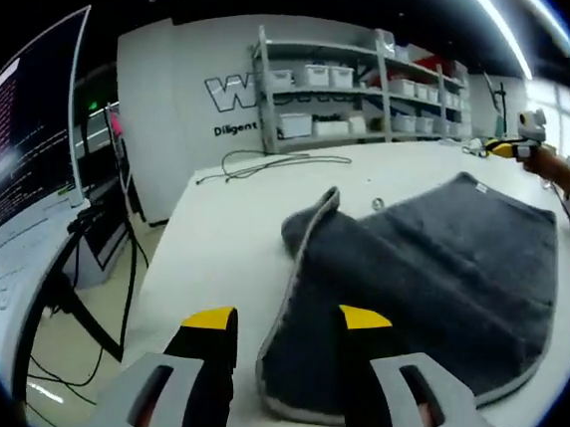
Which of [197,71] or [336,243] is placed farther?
[197,71]

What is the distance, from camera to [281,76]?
6.269 ft

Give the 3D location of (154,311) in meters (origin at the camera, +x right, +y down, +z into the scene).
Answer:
(-0.147, 0.110, 0.185)

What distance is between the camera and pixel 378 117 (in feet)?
9.363

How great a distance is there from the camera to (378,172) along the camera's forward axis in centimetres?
55.9

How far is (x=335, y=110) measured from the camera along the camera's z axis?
8.865 feet

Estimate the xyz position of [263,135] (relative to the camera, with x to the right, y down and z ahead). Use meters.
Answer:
(-0.275, -0.998, 2.562)

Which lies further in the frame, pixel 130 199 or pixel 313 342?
pixel 130 199

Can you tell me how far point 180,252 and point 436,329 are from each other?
33.6 cm

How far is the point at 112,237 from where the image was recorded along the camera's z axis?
1.648 meters

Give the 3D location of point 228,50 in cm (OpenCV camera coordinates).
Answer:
(-71.5, -208.7, 201.0)

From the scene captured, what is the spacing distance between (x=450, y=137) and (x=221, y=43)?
4.205m

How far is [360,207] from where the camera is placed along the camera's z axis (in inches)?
14.42

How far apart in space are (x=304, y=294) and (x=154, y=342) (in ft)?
0.518

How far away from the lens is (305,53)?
2.032 meters

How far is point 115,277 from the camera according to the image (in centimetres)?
141.8

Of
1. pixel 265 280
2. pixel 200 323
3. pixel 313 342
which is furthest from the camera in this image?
pixel 265 280

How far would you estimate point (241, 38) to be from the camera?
1.984 metres

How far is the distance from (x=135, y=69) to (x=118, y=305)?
251.9 centimetres

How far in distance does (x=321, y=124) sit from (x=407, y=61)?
1.749 meters

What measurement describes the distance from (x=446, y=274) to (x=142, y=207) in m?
2.888

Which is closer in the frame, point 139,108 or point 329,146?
point 139,108

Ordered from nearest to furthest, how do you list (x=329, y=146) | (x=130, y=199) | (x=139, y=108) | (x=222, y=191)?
(x=222, y=191) < (x=139, y=108) < (x=130, y=199) < (x=329, y=146)
